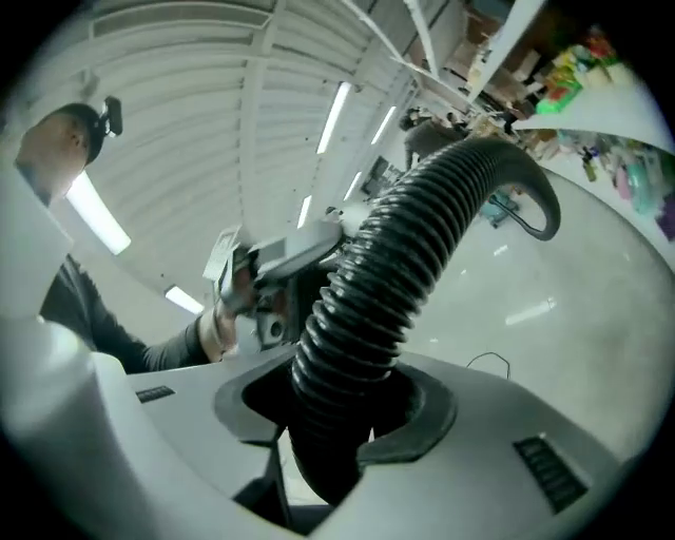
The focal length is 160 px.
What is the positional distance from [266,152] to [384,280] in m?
2.89

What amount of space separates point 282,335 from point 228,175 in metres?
2.52

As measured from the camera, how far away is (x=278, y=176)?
2.70 m

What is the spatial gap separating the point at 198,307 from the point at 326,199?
4.85 m

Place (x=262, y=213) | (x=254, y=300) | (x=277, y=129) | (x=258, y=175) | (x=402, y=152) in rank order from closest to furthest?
(x=254, y=300) → (x=277, y=129) → (x=258, y=175) → (x=262, y=213) → (x=402, y=152)

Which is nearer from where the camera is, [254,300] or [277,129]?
[254,300]

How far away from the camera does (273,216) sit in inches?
137.82

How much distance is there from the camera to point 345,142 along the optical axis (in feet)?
11.68

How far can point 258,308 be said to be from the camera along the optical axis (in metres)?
0.17

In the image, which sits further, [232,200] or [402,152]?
[402,152]

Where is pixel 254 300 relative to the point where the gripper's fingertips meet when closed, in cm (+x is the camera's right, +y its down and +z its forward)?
(-8.2, -1.7, 5.9)

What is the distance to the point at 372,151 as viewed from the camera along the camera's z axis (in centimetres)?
501.9

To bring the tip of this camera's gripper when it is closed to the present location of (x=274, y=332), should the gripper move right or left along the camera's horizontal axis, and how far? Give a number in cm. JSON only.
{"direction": "left", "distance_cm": 6.0}

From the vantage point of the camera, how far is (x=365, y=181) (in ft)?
21.54

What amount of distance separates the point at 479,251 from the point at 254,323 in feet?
6.26

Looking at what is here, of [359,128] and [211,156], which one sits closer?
[211,156]

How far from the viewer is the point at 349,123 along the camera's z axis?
9.952ft

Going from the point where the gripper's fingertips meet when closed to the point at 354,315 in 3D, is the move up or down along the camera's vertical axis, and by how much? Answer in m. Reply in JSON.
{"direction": "up", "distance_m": 0.033}

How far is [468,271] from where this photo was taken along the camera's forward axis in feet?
4.16

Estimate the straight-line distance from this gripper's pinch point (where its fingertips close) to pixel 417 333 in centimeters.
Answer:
162.7

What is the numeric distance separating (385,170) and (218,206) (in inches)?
244.02

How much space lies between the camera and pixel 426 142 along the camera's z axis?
4.839ft

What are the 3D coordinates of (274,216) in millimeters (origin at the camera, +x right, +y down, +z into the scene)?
(-1396, -1197, 3520)

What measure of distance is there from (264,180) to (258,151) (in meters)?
0.59

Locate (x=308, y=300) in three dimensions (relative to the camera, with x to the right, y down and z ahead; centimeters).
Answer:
(-3.2, 4.0, 19.6)

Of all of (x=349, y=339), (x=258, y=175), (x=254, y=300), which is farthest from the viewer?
(x=258, y=175)

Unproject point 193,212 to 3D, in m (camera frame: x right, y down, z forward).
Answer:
(-1.899, -0.746, 1.677)
